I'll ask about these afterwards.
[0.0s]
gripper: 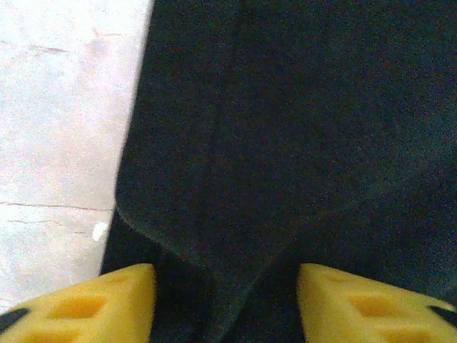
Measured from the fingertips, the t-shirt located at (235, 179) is 3.3 cm away.
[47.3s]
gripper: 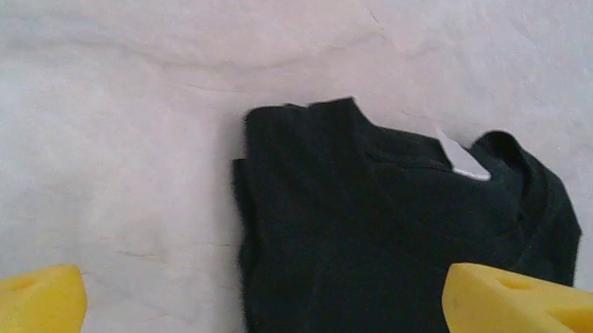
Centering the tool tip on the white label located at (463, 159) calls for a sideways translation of 13.6 cm to the right.
